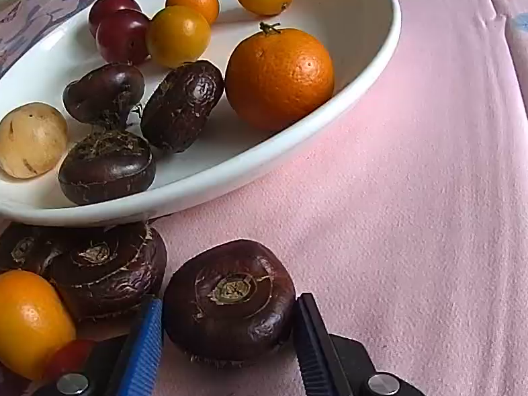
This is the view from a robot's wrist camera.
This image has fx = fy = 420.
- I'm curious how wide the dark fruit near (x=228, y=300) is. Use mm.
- 39 mm
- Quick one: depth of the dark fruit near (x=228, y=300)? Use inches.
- 4.6 in
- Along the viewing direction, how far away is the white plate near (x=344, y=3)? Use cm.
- 21.7 cm
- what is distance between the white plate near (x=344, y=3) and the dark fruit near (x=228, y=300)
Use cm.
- 19.0 cm
